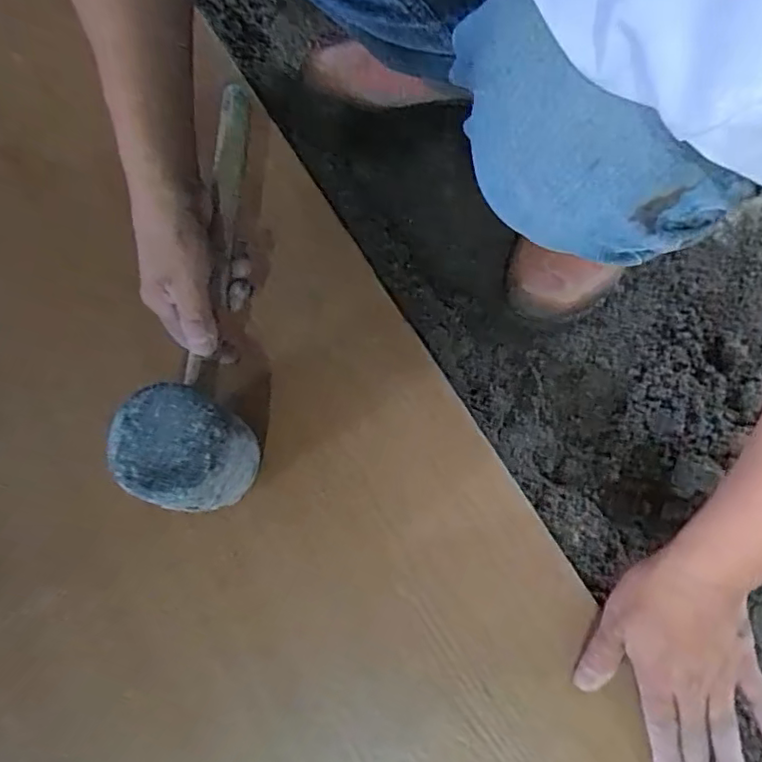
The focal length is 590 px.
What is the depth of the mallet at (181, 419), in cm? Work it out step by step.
Endpoints: (227, 86), (224, 508)
True size ≈ 32.3 cm
Apparent size = √((227 − 224)² + (508 − 86)²) = 422 px
Depth = focal length × true size / apparent size = 590 × 32.3 / 422 = 45.2 cm
